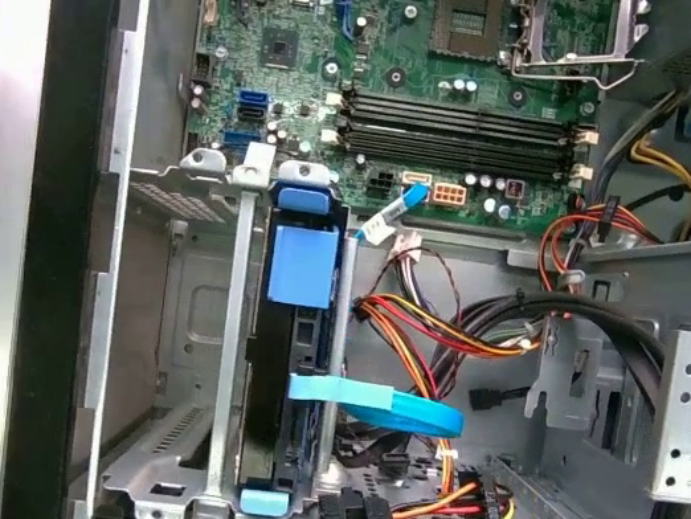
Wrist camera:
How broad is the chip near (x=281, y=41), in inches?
0.8 inches
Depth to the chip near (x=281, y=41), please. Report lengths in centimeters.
31.7 centimeters
